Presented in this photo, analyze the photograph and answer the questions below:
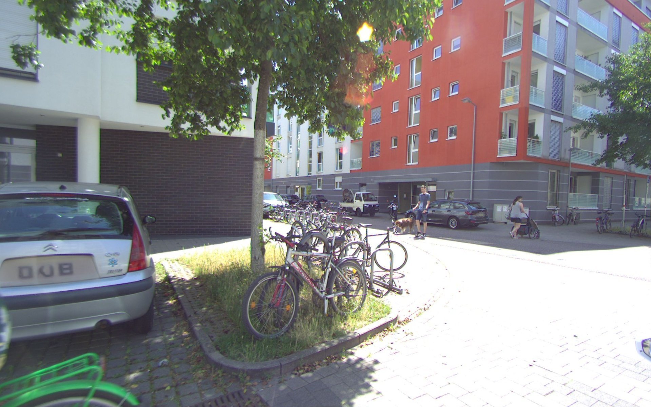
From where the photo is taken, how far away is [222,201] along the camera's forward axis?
1054cm

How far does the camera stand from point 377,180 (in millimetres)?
29154

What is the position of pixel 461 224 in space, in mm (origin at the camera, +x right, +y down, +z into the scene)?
(7123, 923, 17813)

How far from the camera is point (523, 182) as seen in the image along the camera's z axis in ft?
65.1

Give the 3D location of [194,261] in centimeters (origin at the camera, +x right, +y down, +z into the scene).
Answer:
(-244, 97, 608)

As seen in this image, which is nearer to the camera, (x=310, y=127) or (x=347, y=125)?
(x=347, y=125)

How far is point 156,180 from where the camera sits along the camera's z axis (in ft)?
33.0

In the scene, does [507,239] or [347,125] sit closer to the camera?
[347,125]

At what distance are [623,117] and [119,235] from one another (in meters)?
21.4

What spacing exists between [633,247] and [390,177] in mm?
17011

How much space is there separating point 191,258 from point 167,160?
4994 mm

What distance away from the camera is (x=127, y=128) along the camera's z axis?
9.84 m

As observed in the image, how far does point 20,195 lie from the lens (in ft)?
3.59

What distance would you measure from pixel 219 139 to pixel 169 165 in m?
1.67

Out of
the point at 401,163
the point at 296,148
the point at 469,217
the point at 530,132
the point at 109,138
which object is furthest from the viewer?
the point at 296,148

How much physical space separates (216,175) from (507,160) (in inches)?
681

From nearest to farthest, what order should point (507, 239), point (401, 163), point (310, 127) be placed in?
point (310, 127), point (507, 239), point (401, 163)

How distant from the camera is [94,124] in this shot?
8.58 meters

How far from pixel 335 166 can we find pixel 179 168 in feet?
84.9

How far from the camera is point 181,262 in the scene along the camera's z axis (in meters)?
6.38

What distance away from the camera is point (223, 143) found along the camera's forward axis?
34.3ft

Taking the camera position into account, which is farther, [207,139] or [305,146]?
[305,146]

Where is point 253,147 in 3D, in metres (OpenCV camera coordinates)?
(-1.15, -0.87, 5.17)
